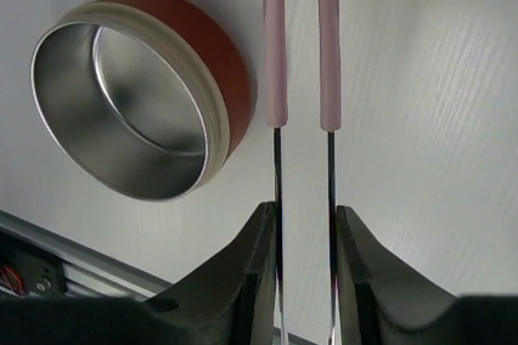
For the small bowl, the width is 4.2 inches.
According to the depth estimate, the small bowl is 11.7 inches from the camera.
